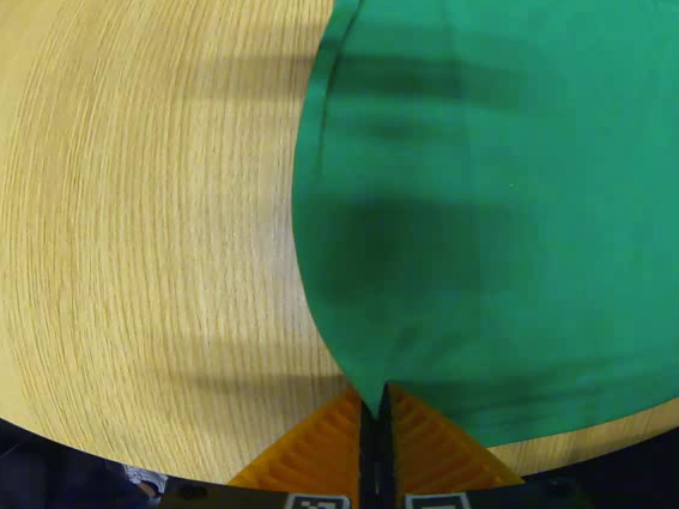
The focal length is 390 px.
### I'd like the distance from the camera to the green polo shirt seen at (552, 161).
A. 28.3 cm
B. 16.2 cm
B

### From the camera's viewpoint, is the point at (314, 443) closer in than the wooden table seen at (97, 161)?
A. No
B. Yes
B

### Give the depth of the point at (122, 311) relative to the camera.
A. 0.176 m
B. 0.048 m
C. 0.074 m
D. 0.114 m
A

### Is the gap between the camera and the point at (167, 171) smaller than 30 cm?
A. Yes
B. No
A

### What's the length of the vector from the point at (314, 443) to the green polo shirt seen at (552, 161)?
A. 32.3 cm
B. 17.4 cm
B

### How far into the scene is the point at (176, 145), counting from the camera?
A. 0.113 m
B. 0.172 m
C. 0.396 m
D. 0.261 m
B

